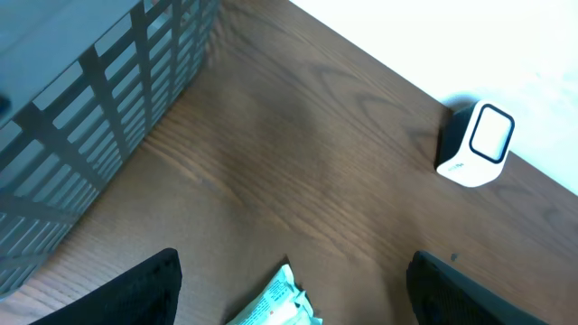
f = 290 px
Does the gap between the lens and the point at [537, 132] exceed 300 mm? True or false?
true

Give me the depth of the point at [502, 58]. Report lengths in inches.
around 17.4 in

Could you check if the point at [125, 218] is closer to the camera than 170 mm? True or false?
false

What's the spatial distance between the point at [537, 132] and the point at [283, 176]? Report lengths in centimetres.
around 48.0 cm

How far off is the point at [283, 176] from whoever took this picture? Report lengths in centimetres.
around 40.6 cm

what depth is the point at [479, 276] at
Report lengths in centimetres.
around 47.1 cm

